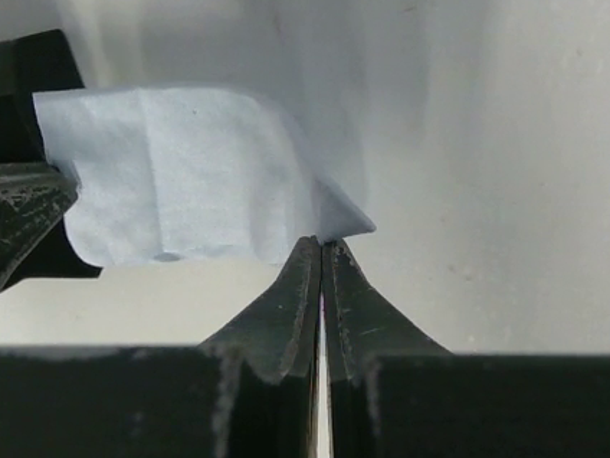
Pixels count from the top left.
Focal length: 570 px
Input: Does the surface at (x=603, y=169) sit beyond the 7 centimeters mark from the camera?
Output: yes
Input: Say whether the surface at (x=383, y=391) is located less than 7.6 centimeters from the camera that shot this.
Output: yes
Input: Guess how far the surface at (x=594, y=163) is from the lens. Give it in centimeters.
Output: 17.0 centimeters
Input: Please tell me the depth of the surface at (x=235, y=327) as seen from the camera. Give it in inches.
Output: 3.6 inches
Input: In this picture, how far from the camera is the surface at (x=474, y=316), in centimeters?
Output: 21.4 centimeters
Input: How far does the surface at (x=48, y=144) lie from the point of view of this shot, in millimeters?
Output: 175 millimeters
